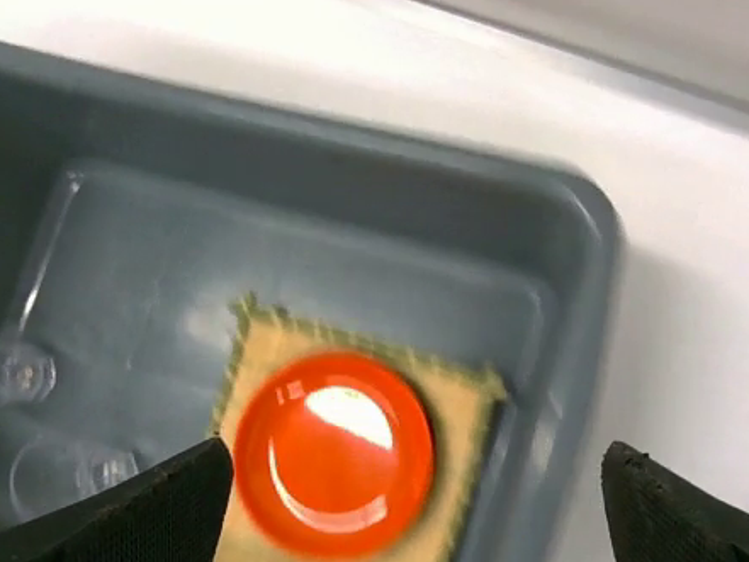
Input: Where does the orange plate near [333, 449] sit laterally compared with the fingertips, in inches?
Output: 2.9 in to the left.
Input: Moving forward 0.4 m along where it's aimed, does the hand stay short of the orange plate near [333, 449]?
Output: No.
